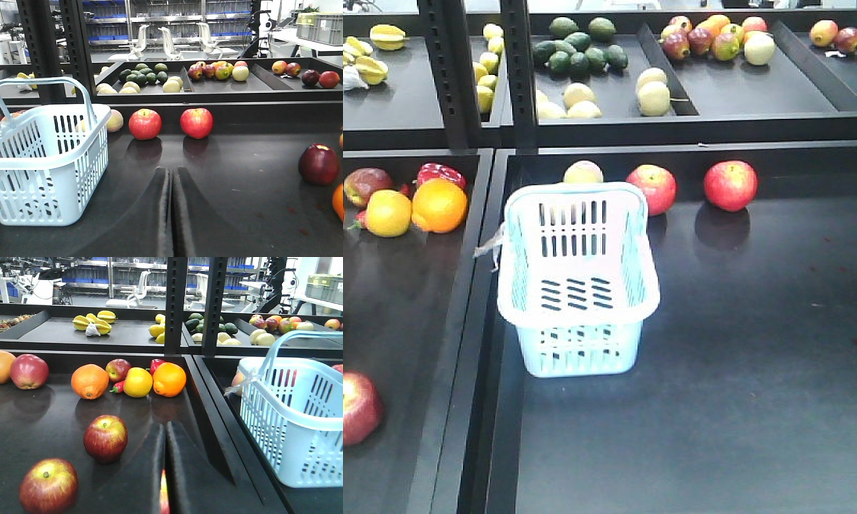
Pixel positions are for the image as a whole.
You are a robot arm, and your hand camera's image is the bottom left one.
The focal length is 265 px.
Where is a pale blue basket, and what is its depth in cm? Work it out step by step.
Position in the image: (289, 439)
Endpoints: (285, 334), (285, 485)
Size in the image = 485 - 334 = 151 px
Physical size ≈ 25.5 cm
Depth = focal length · physical size / size in the image = 265 · 25.5 / 151 = 44.8 cm
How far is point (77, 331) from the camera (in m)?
1.335
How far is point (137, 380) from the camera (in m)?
0.690
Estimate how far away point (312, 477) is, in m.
0.444
